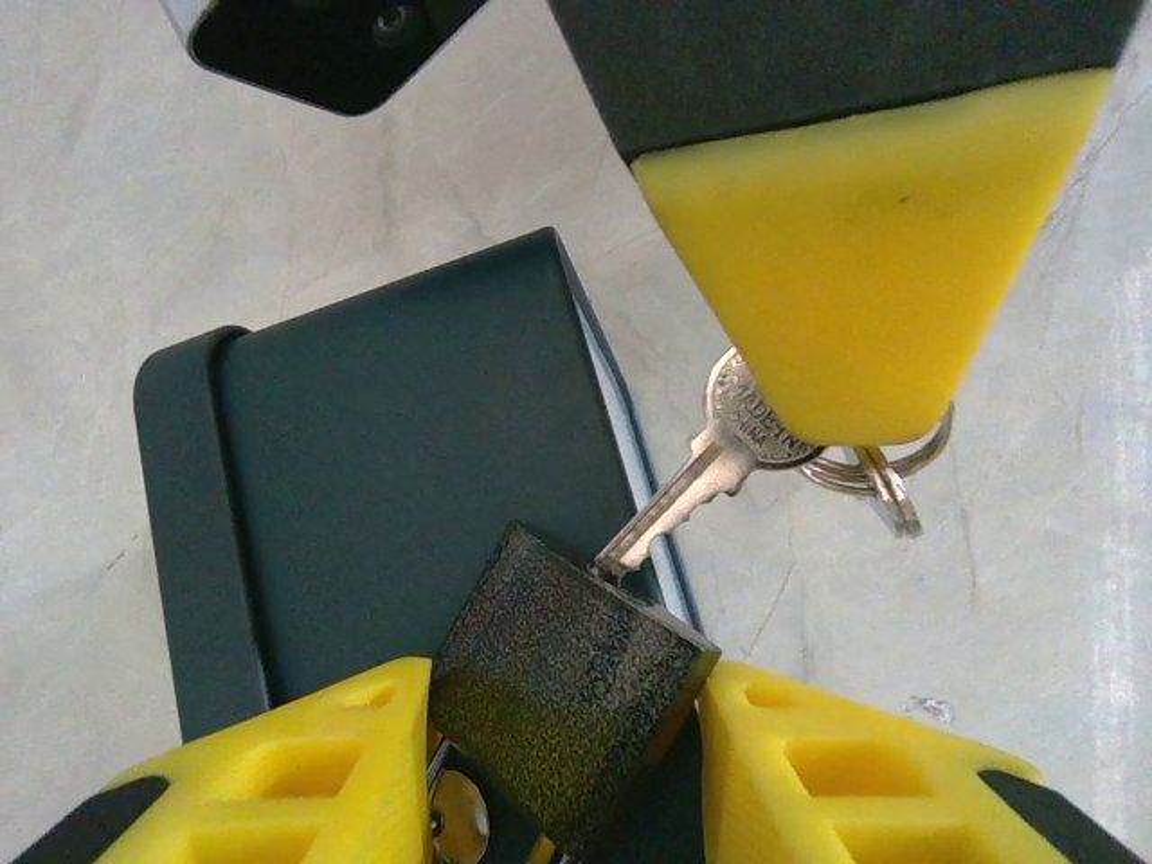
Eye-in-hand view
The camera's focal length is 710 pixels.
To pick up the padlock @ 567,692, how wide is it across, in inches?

1.2 in

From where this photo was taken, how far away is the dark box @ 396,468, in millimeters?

112 mm

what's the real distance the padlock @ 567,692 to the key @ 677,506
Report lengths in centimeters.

2.6 cm

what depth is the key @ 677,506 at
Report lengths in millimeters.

89 mm

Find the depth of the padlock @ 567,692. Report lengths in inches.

3.2 in

